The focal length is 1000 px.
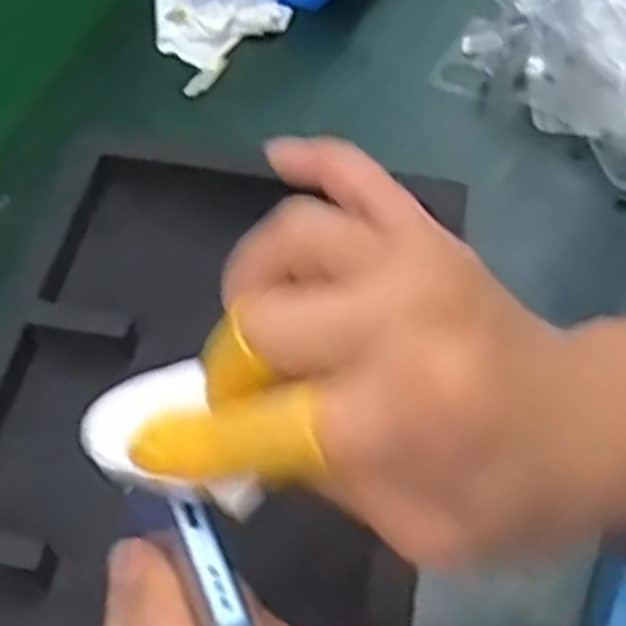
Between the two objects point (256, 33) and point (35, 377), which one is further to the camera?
point (256, 33)

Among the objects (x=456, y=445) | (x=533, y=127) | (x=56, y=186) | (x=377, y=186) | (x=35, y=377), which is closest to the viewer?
(x=456, y=445)

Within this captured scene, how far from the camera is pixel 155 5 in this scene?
0.671 metres

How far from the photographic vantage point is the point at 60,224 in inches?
20.68

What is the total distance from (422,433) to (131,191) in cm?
34.2

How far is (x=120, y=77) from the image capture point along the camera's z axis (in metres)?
0.653

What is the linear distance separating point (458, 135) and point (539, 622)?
302 millimetres

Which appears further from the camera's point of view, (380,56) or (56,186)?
(380,56)

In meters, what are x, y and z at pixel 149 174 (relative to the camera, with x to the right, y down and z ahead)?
(-0.091, -0.077, 0.550)

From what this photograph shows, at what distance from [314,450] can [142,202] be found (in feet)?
1.046

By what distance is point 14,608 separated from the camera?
1.374ft

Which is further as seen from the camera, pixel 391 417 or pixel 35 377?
pixel 35 377

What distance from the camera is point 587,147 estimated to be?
0.590 meters

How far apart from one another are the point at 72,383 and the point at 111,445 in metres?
0.218

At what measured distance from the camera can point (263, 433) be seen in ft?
0.835

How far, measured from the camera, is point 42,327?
1.590 ft

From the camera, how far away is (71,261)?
513mm

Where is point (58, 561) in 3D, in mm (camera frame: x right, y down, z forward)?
(-109, 106, 432)

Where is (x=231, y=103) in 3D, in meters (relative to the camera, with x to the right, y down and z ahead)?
(-0.052, -0.133, 0.631)

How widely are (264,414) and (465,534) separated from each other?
2.37 inches

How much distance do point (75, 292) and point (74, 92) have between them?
0.221 metres

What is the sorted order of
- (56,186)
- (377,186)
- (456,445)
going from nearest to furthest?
1. (456,445)
2. (377,186)
3. (56,186)

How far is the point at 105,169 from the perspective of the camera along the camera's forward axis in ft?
1.800
